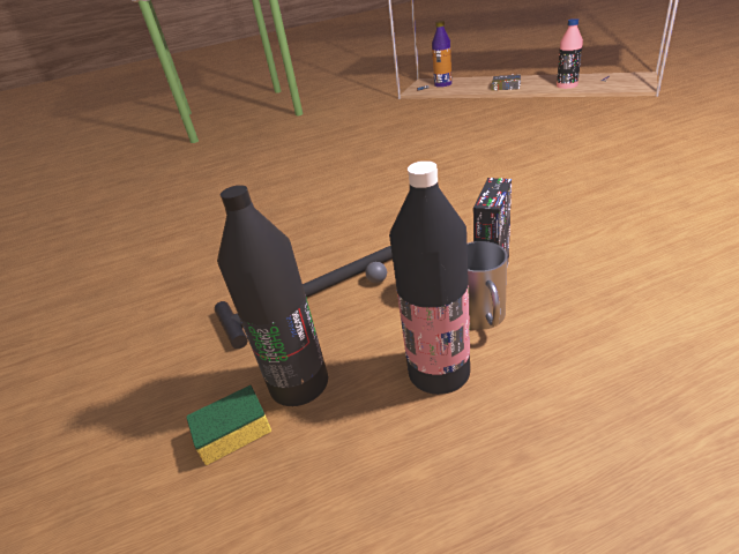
- What's the range from the camera to the spot at pixel x=288, y=335? Report lengths in mm. Return JSON.
- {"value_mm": 599}
- Is the distance from the camera to the sponge @ x=228, y=425 greater than the distance to the ball @ x=375, y=272? Return JSON.
- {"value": false}
- Is it the case that the hammer @ x=311, y=289 lies farther from the camera than the bottle @ x=270, y=301? Return JSON.
- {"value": true}
- Is the separation between the spot at pixel x=477, y=279 and the camera under 500 mm? Return JSON.
- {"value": false}
- Need depth of the spot at pixel x=10, y=161 from the camera. Report lengths in mm. Return JSON.
- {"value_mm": 1798}
- Is it the spot at pixel x=396, y=278 or the spot at pixel x=90, y=215 that's closer to the camera? Return JSON.
- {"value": "spot at pixel x=396, y=278"}
